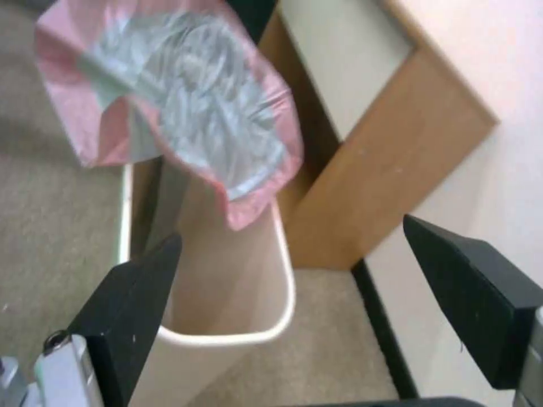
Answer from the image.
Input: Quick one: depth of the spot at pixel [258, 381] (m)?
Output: 0.495 m
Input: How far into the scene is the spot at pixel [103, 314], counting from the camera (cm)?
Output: 7.7 cm
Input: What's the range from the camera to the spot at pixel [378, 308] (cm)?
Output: 72.5 cm
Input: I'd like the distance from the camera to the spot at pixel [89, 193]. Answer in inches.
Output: 18.8 in
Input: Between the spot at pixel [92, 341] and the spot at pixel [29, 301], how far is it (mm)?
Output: 403 mm
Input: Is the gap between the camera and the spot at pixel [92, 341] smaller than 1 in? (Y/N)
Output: N
